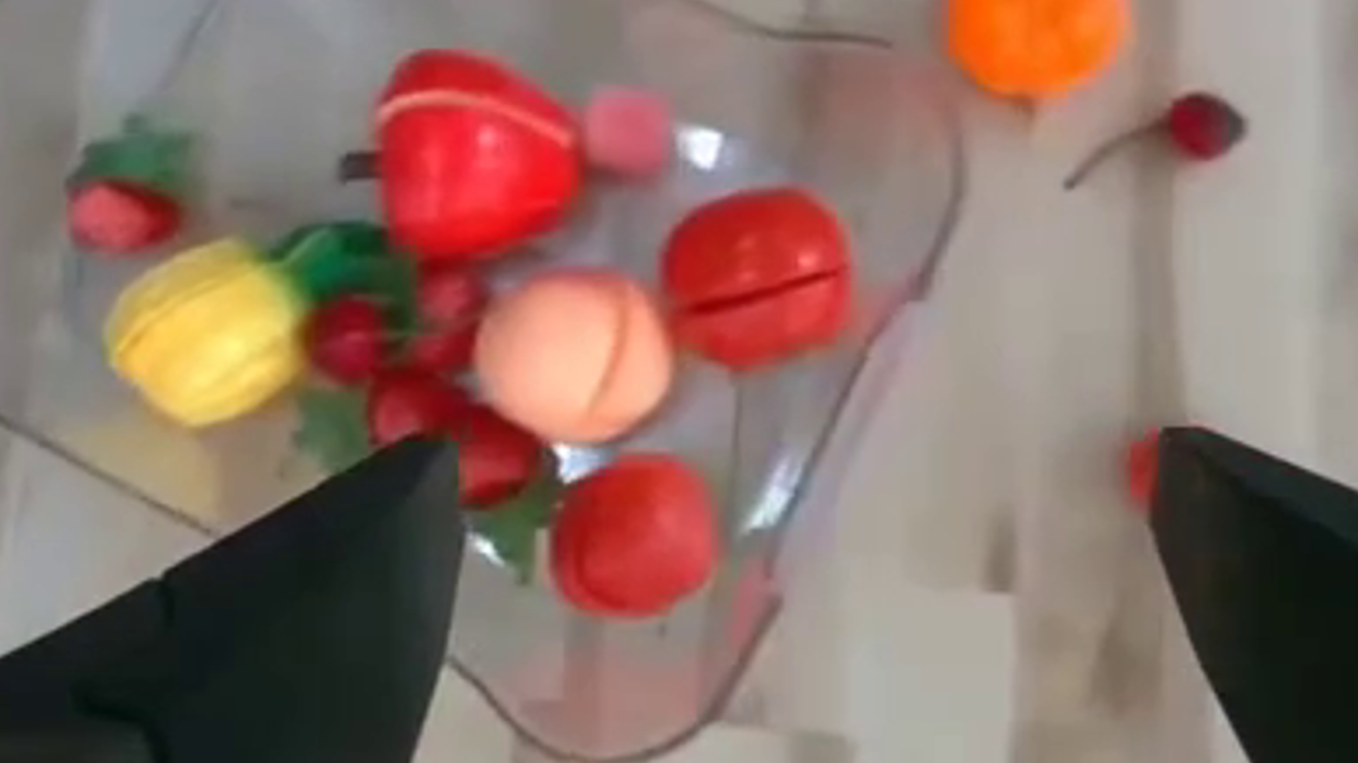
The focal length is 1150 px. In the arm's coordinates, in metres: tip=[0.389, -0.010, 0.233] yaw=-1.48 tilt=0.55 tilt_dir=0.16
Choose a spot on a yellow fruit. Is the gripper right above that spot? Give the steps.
Yellow fruit: at (208, 330)
Where the gripper would land: (804, 499)
Gap right in the picture ≈ -0.162 m
Gap up in the picture ≈ 0.044 m
Picture right, in the arm's axes = (cos(yaw), sin(yaw)) = (cos(-1.48), sin(-1.48)) = (0.091, -0.996)
Picture up, in the arm's axes = (-sin(yaw), cos(yaw)) = (0.996, 0.091)
Move = gap right × picture right + gap up × picture up = -0.162 × (0.091, -0.996) + 0.044 × (0.996, 0.091) = (0.029, 0.165) m
Target = tip + move = (0.389, -0.010) + (0.029, 0.165) = (0.418, 0.155) m
Distance to move = √(0.029² + 0.165²) = 0.168 m
Lined up (within 0.02 m)? 0.168 ≥ 0.02, so no
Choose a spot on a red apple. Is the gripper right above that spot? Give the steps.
Red apple: at (477, 155)
Where the gripper would land: (804, 499)
Gap right in the picture ≈ -0.089 m
Gap up in the picture ≈ 0.091 m
Picture right, in the arm's axes = (cos(yaw), sin(yaw)) = (cos(-1.48), sin(-1.48)) = (0.091, -0.996)
Picture up, in the arm's axes = (-sin(yaw), cos(yaw)) = (0.996, 0.091)
Move = gap right × picture right + gap up × picture up = -0.089 × (0.091, -0.996) + 0.091 × (0.996, 0.091) = (0.083, 0.097) m
Target = tip + move = (0.389, -0.010) + (0.083, 0.097) = (0.472, 0.087) m
Distance to move = √(0.083² + 0.097²) = 0.128 m
Lined up (within 0.02 m)? 0.128 ≥ 0.02, so no
